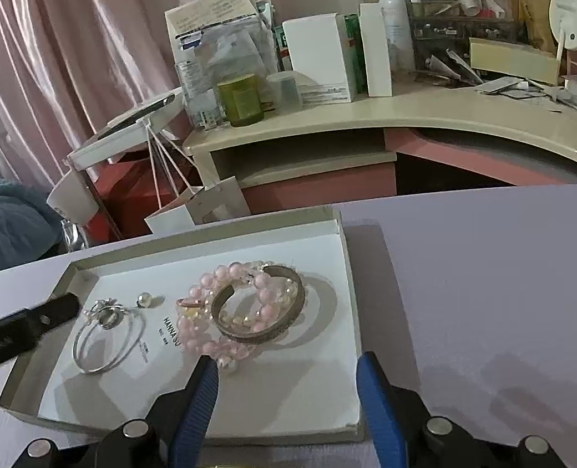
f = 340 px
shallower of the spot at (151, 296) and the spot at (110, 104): spot at (151, 296)
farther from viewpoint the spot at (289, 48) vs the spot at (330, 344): spot at (289, 48)
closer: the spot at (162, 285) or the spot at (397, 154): spot at (162, 285)
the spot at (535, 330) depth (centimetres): 17.2
